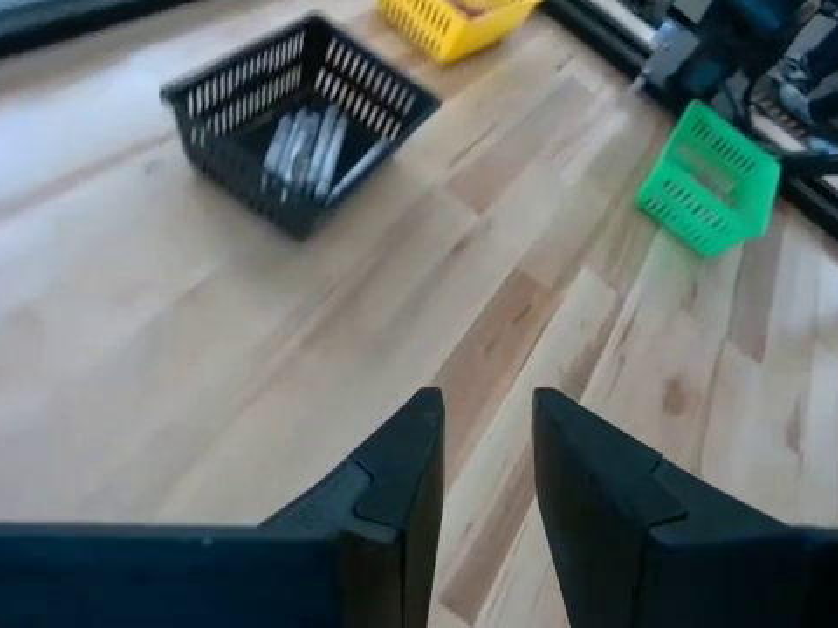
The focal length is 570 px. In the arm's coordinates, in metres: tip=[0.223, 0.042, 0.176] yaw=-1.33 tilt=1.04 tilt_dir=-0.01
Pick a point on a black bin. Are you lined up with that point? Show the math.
Black bin: at (308, 68)
Spot straight below the gripper: (302, 598)
Gap right in the image: about -0.054 m
Gap up in the image: about 0.344 m
Image right, in the arm's axes = (cos(yaw), sin(yaw)) = (cos(-1.33), sin(-1.33)) = (0.238, -0.971)
Image up, in the arm's axes = (-sin(yaw), cos(yaw)) = (0.971, 0.238)
Move = gap right * image right + gap up * image up = -0.054 * (0.238, -0.971) + 0.344 * (0.971, 0.238) = (0.321, 0.134) m
New position = tip + move = (0.223, 0.042) + (0.321, 0.134) = (0.544, 0.176) m
Length of the move = sqrt(0.321^2 + 0.134^2) = 0.348 m
Lined up (within 0.02 m)? 0.348 >= 0.02, so no
